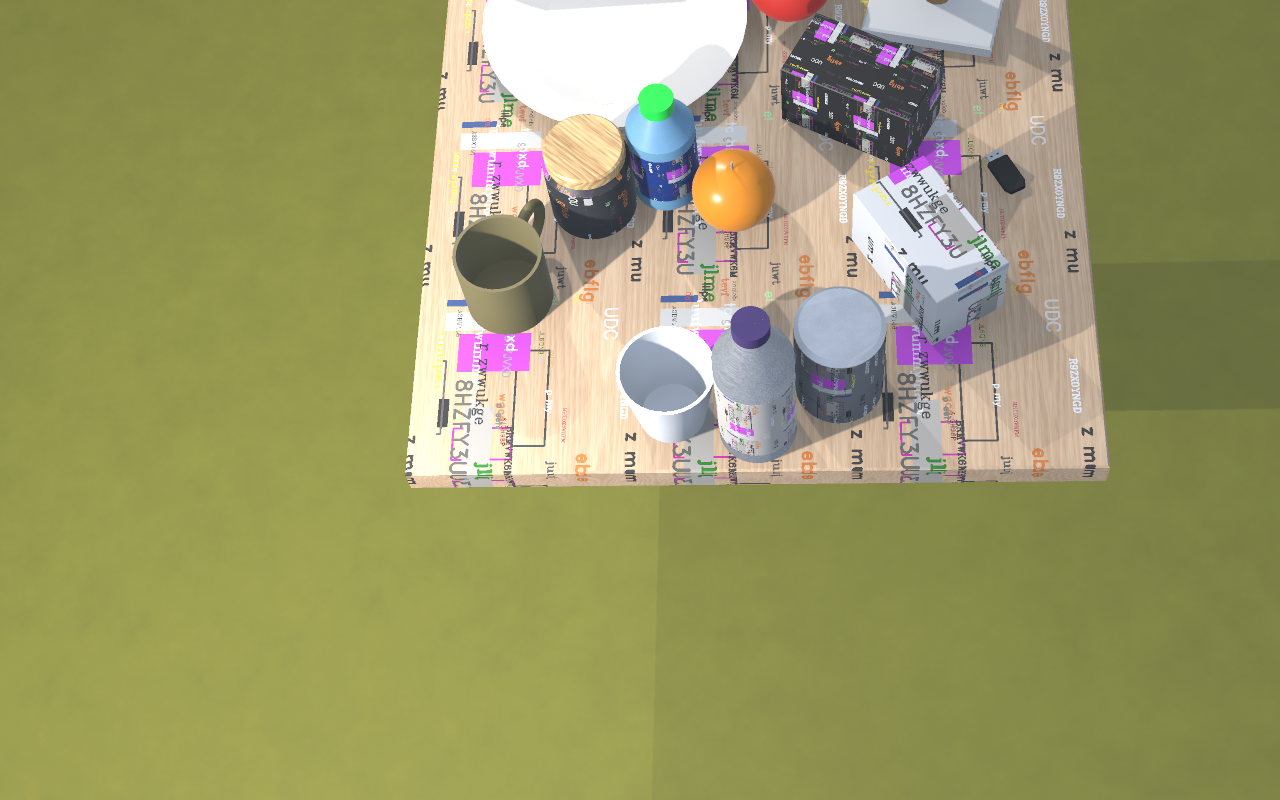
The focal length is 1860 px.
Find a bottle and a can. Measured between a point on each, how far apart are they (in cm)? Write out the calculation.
Bottle: pixel (662, 148), depth ≈ 158.5 cm
Can: pixel (839, 354), depth ≈ 146.5 cm
Gap across the image ≈ 22.6 cm
Depth gap = 158.5 - 146.5 = 12.0 cm
Straight-line distance = √(gap across the image² + depth gap²) = √(22.6² + 12.0²) = 25.6 cm
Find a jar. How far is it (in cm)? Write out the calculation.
Pixel: (589, 176)
Opposite edges: (574, 116), (604, 236)
Apparent size = √((604 - 574)² + (236 - 116)²) = 124 px
Real size ≈ 11.0 cm
Distance = focal length · real size / apparent size = 1860 · 11.0 / 124 = 165.0 cm
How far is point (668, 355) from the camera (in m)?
1.553
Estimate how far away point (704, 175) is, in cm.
160.9
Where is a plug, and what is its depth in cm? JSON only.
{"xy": [1005, 172], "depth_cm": 164.5}
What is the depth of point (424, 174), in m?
2.594
